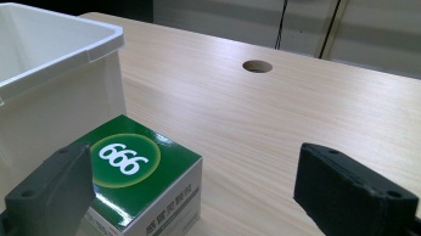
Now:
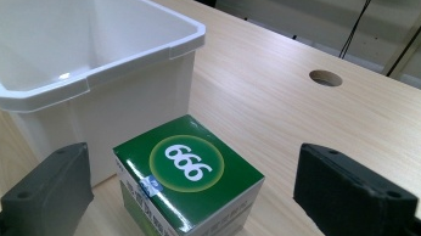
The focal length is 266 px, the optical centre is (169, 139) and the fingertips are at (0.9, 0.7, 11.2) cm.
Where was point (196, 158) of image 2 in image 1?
[132, 153]
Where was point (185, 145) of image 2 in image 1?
[120, 143]
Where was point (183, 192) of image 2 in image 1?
[120, 187]
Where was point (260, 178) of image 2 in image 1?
[198, 158]
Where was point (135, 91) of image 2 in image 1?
[60, 100]
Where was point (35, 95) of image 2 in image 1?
out of view
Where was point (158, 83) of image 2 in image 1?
[85, 89]
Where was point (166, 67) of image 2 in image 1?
[89, 72]
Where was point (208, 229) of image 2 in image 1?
[153, 220]
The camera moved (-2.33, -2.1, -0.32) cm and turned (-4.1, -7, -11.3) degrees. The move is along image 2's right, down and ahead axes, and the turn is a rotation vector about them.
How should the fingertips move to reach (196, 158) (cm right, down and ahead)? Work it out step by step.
In image 1: (132, 153)
Lens distortion: small
Without the rotation = (132, 153) rotated by (4.1, 7, 11.3) degrees = (164, 130)
Shift in x = 164 - 196 = -32 px
Pixels from centre = 164 - 169 = -5 px
Depth = (focal length * move right - pixels from centre * move ahead) / shift = (266 * (-2.33) - (-5) * (-0.32)) / (-32) = (-619.78 - 1.6) / (-32) = -621.38 / (-32) = 19.4 cm
Right of the camera = (x - centre x) * depth / focal length = (196 - 169) * 19.4 / 266 = 2.0 cm
Down from the camera = (y - centre y) * depth / focal length = (158 - 139) * 19.4 / 266 = 1.4 cm
From the fingertips = (right, down, depth) - fingertips = (2.0, 1.4, 19.4) - (0.9, 0.7, 11.2) = (1.1, 0.7, 8.2) cm
Between the fingers? no
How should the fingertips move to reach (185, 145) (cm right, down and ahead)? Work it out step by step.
In image 1: (120, 143)
Lens distortion: small
Without the rotation = (120, 143) rotated by (4.1, 7, 11.3) degrees = (155, 118)
Shift in x = 155 - 185 = -30 px
Pixels from centre = 155 - 169 = -14 px
Depth = (focal length * move right - pixels from centre * move ahead) / shift = (266 * (-2.33) - (-14) * (-0.32)) / (-30) = (-619.78 - 4.48) / (-30) = -624.26 / (-30) = 20.8 cm
Right of the camera = (x - centre x) * depth / focal length = (185 - 169) * 20.8 / 266 = 1.3 cm
Down from the camera = (y - centre y) * depth / focal length = (145 - 139) * 20.8 / 266 = 0.5 cm
From the fingertips = (right, down, depth) - fingertips = (1.3, 0.5, 20.8) - (0.9, 0.7, 11.2) = (0.4, -0.2, 9.6) cm
Between the fingers? no
